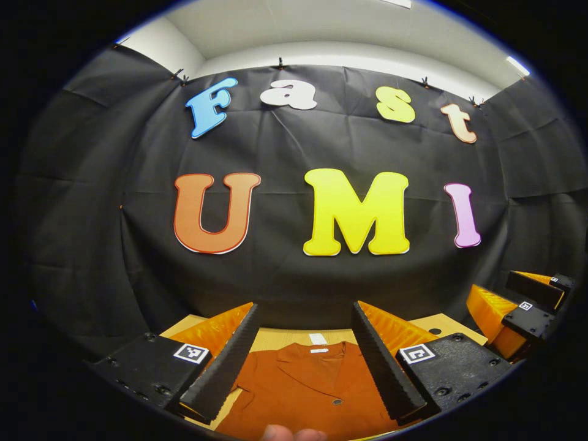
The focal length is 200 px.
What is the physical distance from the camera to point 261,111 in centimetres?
58.9

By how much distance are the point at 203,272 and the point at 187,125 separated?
616 mm

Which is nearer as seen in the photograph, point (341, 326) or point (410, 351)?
point (410, 351)

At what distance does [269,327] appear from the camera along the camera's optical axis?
0.56 m

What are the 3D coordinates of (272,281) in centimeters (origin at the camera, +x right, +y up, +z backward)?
(-6.8, -20.7, -56.2)

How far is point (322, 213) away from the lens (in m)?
0.56

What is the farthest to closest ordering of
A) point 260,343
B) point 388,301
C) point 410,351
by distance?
point 388,301 > point 260,343 > point 410,351

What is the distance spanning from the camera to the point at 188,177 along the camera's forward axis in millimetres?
578

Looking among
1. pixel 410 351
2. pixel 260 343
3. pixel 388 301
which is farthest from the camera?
pixel 388 301

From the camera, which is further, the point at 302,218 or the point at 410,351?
the point at 302,218

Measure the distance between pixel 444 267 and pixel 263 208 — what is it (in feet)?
2.22

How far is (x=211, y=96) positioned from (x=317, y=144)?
0.52 meters

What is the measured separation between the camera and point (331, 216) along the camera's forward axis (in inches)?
21.99

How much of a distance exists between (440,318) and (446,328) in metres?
0.08

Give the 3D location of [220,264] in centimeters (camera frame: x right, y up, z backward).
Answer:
(-23.1, -15.5, -56.5)

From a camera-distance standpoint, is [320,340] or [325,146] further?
[325,146]

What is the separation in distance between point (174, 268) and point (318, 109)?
0.80m

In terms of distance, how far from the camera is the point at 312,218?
0.56 metres

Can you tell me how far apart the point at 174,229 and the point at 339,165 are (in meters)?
0.58

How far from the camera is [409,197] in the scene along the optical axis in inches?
21.91

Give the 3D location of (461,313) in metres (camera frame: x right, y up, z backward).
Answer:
(0.743, -0.483, -0.538)

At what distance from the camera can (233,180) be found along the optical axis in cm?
57.9

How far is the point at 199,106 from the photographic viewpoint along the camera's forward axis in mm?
588
